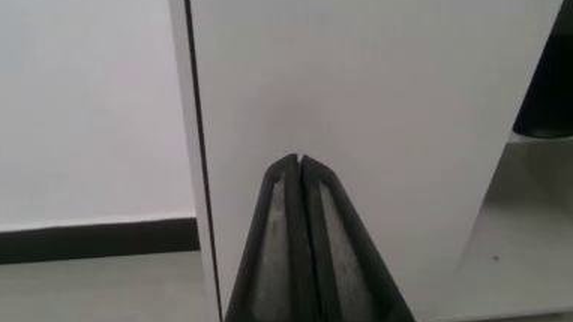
<question>For the point at (2, 99) and the point at (21, 315), whose distance to the camera is larger?</question>
<answer>The point at (21, 315).</answer>
<question>For the point at (354, 101) and the point at (50, 26), whose distance to the camera is larger?</question>
<answer>The point at (50, 26).</answer>
<question>For the point at (548, 53) and the point at (336, 152), whose distance to the camera is larger?</question>
<answer>The point at (548, 53).</answer>
<question>Tell me the distance between the camera and the point at (440, 292). Round it.</question>
<answer>0.55 meters.</answer>
